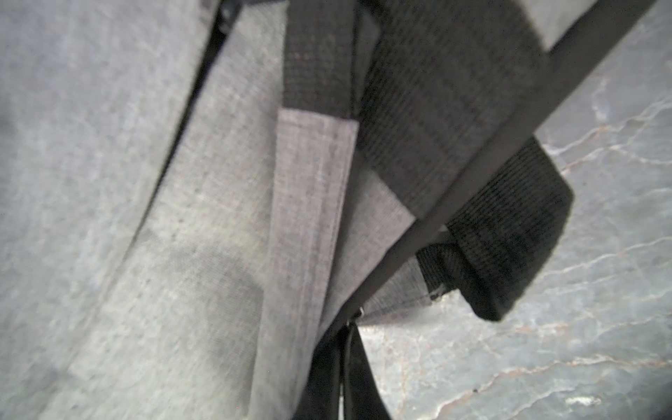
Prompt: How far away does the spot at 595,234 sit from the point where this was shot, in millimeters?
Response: Roughly 84 millimeters.

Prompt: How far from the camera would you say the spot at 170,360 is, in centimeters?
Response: Roughly 8.3 centimeters.

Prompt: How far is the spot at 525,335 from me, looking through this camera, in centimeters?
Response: Roughly 9.5 centimeters.

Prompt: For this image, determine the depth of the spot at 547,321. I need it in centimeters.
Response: Roughly 9.3 centimeters.

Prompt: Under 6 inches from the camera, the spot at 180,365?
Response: Yes.

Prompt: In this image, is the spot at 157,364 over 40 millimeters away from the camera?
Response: Yes.

